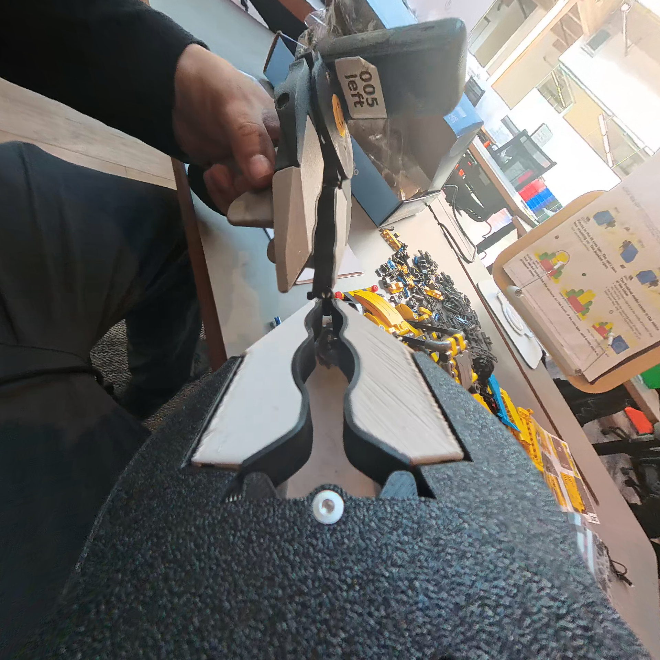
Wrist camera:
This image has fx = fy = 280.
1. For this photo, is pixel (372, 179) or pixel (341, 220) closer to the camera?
pixel (341, 220)
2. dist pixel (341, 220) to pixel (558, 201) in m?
5.79
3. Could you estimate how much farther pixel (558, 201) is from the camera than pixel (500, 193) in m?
2.60
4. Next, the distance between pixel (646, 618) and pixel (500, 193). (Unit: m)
1.95
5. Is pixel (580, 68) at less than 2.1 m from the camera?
No.
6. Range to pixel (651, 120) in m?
3.71
